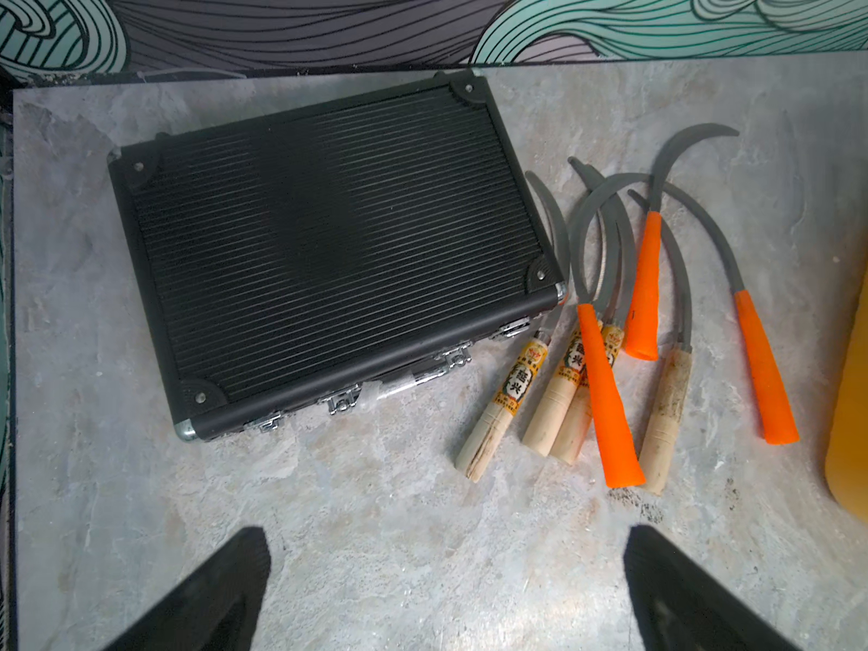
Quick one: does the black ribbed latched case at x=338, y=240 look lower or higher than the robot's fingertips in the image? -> Higher
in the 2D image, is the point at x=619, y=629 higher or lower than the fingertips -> Lower
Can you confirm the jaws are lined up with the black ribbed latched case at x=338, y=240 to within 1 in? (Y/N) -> N
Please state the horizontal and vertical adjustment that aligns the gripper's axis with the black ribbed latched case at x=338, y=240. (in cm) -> 7.9 cm to the left; 2.2 cm up
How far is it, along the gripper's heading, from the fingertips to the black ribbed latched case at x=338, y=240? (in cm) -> Roughly 20.8 cm
